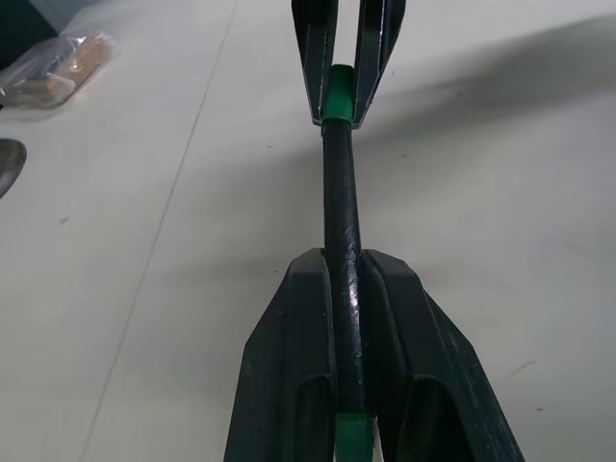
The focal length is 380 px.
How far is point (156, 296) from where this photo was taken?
0.832 ft

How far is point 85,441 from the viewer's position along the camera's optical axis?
211 millimetres

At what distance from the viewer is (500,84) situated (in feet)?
0.850

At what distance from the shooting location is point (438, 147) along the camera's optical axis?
24.4 centimetres

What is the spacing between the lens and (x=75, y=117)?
1.476 ft

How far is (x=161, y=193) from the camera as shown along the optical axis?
0.315 m

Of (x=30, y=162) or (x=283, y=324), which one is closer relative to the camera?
(x=283, y=324)

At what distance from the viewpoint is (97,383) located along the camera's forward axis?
0.755ft

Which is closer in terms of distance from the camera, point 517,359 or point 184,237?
point 517,359

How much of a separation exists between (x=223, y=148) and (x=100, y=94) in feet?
0.826

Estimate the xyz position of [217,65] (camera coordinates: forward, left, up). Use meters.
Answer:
(0.411, 0.099, 0.181)

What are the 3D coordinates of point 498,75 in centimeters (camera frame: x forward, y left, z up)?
(26.5, -13.3, 11.1)

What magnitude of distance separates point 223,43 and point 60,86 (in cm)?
21.9

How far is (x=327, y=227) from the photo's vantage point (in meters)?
0.100

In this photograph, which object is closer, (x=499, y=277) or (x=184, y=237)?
(x=499, y=277)

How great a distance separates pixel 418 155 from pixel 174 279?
18.1cm

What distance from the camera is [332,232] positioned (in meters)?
0.098

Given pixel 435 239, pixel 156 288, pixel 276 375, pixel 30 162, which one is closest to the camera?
pixel 276 375

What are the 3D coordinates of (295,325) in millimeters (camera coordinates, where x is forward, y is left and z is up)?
(65, 2, -16)

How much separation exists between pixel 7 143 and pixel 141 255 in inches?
12.34

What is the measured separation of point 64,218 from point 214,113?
0.549 ft

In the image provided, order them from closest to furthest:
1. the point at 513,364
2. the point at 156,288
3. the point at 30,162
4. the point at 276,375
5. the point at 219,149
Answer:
the point at 276,375
the point at 513,364
the point at 156,288
the point at 219,149
the point at 30,162
